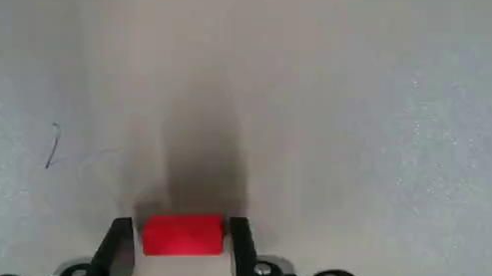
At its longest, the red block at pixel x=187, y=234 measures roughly 3 centimeters.
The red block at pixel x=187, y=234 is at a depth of 15 centimeters.
